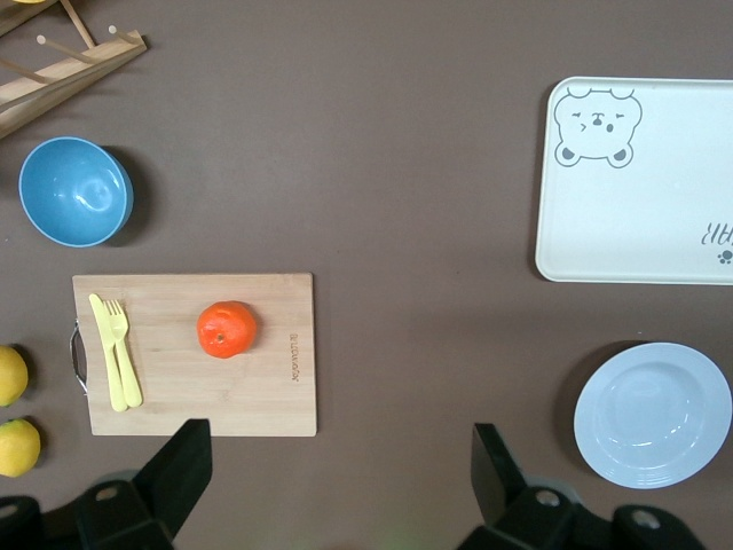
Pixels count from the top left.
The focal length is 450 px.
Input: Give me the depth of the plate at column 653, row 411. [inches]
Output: About 25 inches from the camera.
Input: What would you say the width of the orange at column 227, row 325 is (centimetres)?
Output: Approximately 7 centimetres.
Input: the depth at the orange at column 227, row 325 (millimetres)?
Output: 562 millimetres, roughly.
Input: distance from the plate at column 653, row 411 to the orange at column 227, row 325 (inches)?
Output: They're about 24 inches apart.
